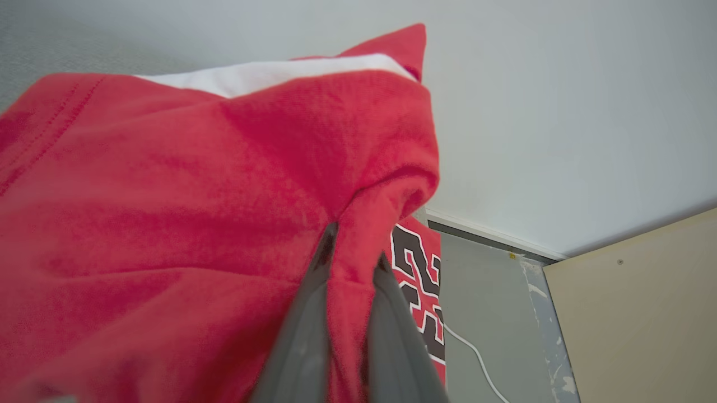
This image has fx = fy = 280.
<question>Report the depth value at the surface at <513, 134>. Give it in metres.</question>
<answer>around 0.503 m</answer>
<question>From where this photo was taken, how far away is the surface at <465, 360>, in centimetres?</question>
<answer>around 61.4 cm</answer>
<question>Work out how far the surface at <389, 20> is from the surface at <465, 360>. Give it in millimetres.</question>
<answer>around 680 mm</answer>
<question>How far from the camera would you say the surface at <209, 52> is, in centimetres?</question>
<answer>around 35.9 cm</answer>
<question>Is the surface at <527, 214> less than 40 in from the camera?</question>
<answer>yes</answer>
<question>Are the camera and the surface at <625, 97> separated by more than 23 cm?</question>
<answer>yes</answer>
